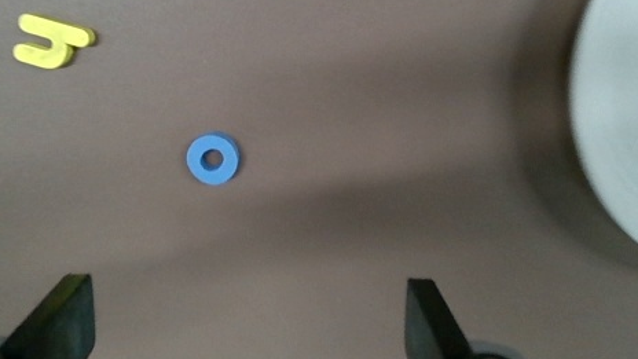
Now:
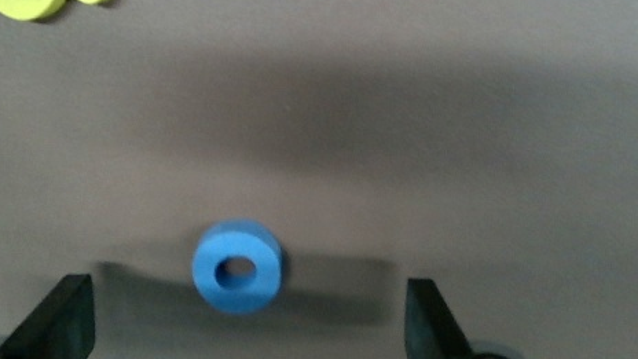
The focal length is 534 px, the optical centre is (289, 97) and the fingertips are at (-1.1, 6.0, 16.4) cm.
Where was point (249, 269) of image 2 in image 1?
[219, 158]
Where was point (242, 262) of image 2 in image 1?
[214, 155]
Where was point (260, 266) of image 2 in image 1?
[221, 151]
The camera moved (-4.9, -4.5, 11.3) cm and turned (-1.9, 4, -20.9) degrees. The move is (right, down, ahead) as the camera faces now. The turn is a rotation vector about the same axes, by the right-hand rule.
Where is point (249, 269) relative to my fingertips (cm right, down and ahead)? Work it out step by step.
Same point in image 1: (219, 158)
Lens distortion: small
With the camera's turn undone = (219, 158) rotated by (1.9, -4, 20.9) degrees = (167, 105)
Parallax in y = 105 - 269 = -164 px
Pixels from centre = 105 - 97 = 8 px
Depth = (focal length * move down - pixels from centre * move ahead) / parallax = (534 * (-4.5) - 8 * 11.3) / (-164) = (-2403 - 90.4) / (-164) = -2493.4 / (-164) = 15.2 cm
Right of the camera = (x - centre x) * depth / focal length = (249 - 289) * 15.2 / 534 = -1.1 cm
Down from the camera = (y - centre y) * depth / focal length = (269 - 97) * 15.2 / 534 = 4.9 cm
From the fingertips = (right, down, depth) - fingertips = (-1.1, 4.9, 15.2) - (-1.1, 6.0, 16.4) = (0.0, -1.1, -1.2) cm
Between the fingers? maybe
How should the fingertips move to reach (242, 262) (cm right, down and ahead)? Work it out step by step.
Same point in image 1: (214, 155)
Lens distortion: small
With the camera's turn undone = (214, 155) rotated by (1.9, -4, 20.9) degrees = (164, 101)
Parallax in y = 101 - 262 = -161 px
Pixels from centre = 101 - 97 = 4 px
Depth = (focal length * move down - pixels from centre * move ahead) / parallax = (534 * (-4.5) - 4 * 11.3) / (-161) = (-2403 - 45.2) / (-161) = -2448.2 / (-161) = 15.2 cm
Right of the camera = (x - centre x) * depth / focal length = (242 - 289) * 15.2 / 534 = -1.3 cm
Down from the camera = (y - centre y) * depth / focal length = (262 - 97) * 15.2 / 534 = 4.7 cm
From the fingertips = (right, down, depth) - fingertips = (-1.3, 4.7, 15.2) - (-1.1, 6.0, 16.4) = (-0.2, -1.3, -1.2) cm
Between the fingers? maybe
